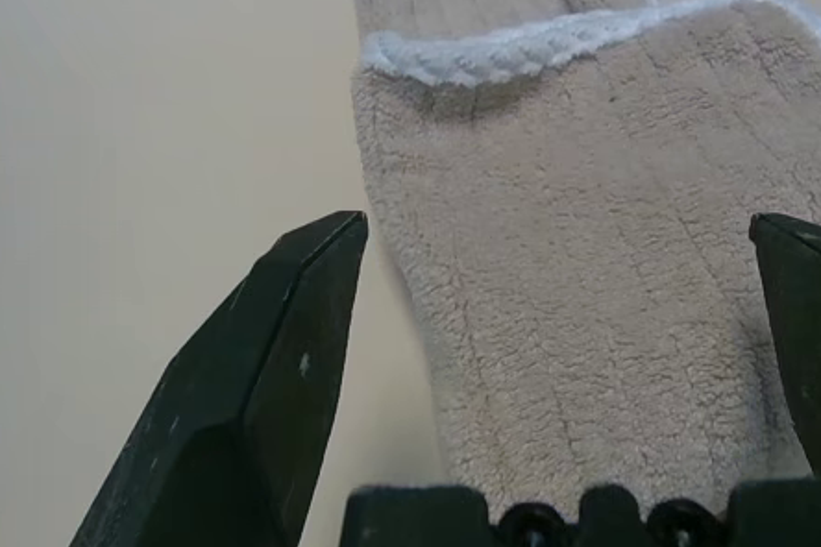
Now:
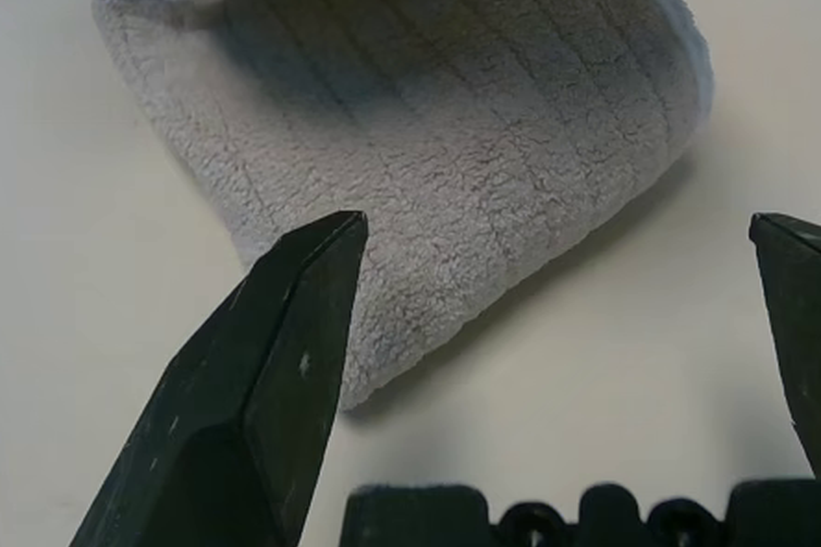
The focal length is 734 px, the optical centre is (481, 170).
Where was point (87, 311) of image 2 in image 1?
hidden
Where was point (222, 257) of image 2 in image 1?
[412, 386]
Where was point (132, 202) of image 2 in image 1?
hidden
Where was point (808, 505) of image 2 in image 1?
on the gripper
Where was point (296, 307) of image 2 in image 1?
on the gripper
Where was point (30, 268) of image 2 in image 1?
hidden
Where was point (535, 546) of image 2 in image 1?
on the gripper
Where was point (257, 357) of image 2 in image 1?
on the gripper
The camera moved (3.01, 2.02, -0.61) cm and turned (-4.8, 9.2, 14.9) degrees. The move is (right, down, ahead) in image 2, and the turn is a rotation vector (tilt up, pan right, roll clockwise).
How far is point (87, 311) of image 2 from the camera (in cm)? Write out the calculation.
Match in image 1: hidden, so can't triangulate
Estimated depth: about 15.8 cm
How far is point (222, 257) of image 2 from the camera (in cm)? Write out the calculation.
Match in image 1: (412, 386)
Lens distortion: small
Without the rotation = (412, 386) rotated by (4.8, -9.2, -14.9) degrees = (345, 351)
Shift in x = 345 - 222 = 123 px
Pixels from centre = 345 - 481 = -136 px
Depth = (focal length * move right - pixels from centre * move ahead) / shift = (734 * 3.01 - (-136) * (-0.61)) / 123 = (2209.34 - 82.96) / 123 = 2126.38 / 123 = 17.3 cm
